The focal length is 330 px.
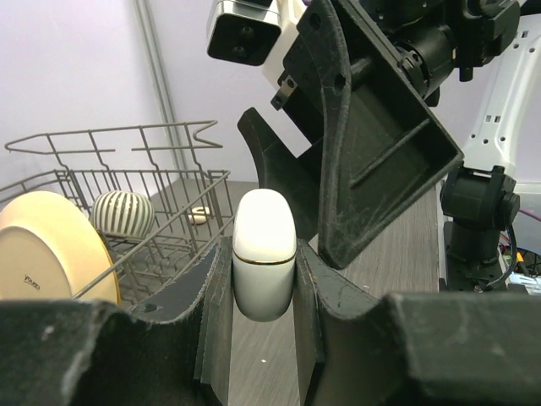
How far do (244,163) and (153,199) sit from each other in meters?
0.26

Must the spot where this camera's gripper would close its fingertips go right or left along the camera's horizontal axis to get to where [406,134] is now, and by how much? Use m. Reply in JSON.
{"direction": "right", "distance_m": 0.065}

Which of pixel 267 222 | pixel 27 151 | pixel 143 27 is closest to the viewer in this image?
pixel 267 222

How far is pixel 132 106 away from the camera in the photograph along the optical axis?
2.823 ft

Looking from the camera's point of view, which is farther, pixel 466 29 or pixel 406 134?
pixel 466 29

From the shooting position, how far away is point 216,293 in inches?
3.37

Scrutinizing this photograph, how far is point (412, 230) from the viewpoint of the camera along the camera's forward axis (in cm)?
59.6

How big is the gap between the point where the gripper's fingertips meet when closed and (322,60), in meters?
0.09

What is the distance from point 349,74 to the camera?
0.14 meters

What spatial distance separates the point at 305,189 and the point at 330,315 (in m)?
0.18

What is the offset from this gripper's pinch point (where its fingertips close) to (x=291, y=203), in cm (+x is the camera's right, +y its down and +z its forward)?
(1.7, -1.9, 8.0)

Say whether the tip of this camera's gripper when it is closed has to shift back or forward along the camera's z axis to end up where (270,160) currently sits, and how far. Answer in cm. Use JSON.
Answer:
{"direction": "forward", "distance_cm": 8.3}

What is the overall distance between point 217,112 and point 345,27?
2.586 feet

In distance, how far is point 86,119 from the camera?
0.75 metres

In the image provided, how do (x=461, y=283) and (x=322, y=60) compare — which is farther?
(x=461, y=283)

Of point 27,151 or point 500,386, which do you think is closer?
point 500,386

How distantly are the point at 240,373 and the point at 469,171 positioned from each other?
387 mm

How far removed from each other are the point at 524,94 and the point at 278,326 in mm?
424

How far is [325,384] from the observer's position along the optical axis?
6.8cm

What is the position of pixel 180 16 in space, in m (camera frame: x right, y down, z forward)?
(-0.227, -0.471, 0.822)

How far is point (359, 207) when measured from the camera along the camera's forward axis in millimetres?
143

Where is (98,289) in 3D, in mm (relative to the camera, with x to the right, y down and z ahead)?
(-167, 82, 318)

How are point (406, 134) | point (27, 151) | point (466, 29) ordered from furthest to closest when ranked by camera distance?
point (27, 151), point (466, 29), point (406, 134)

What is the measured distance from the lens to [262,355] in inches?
15.56

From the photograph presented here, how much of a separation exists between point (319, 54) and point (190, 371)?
14.2 centimetres

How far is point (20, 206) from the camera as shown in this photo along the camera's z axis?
34.2 cm

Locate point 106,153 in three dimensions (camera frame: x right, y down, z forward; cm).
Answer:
(-39.9, -12.5, 80.2)
